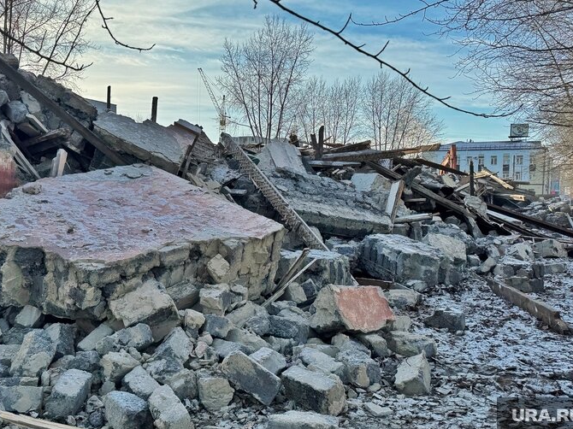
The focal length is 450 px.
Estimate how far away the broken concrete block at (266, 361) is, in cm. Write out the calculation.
Edge pixels: (257, 350), (283, 369)
True span ≈ 19.6 cm
Span in the image = √((283 - 257)² + (369 - 350)²) = 32 px
Distance from the camera = focal length · true span / span in the image = 450 · 19.6 / 32 = 275.6 cm
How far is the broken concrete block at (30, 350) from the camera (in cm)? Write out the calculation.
Edge pixels: (44, 330), (19, 376)
True span ≈ 29.8 cm
Span in the image = √((44 - 19)² + (376 - 330)²) = 52 px
Distance from the camera = focal length · true span / span in the image = 450 · 29.8 / 52 = 257.9 cm
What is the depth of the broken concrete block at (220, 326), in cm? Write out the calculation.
Edge pixels: (203, 327), (234, 327)
True span ≈ 21.1 cm
Span in the image = 234 - 203 = 31 px
Distance from the camera = focal length · true span / span in the image = 450 · 21.1 / 31 = 306.3 cm
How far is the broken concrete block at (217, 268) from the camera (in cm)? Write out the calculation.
Edge pixels: (218, 254), (218, 283)
True span ≈ 24.1 cm
Span in the image = 283 - 254 = 29 px
Distance from the camera = focal length · true span / span in the image = 450 · 24.1 / 29 = 374.0 cm
